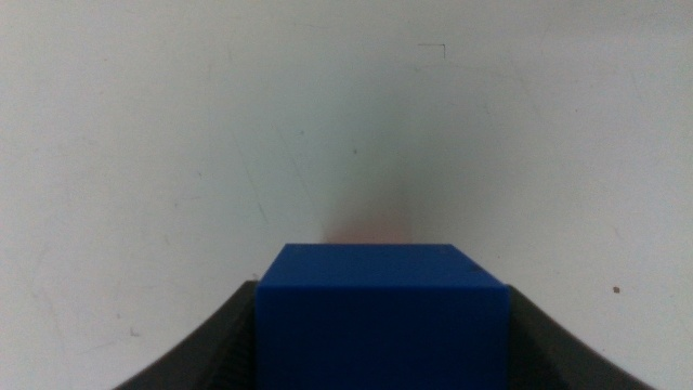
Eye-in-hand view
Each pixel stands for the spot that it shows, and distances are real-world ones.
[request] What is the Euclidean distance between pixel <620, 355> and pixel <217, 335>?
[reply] 23.3 centimeters
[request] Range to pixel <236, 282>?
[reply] 24.7 centimeters
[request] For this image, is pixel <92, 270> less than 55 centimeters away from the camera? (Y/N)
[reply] Y
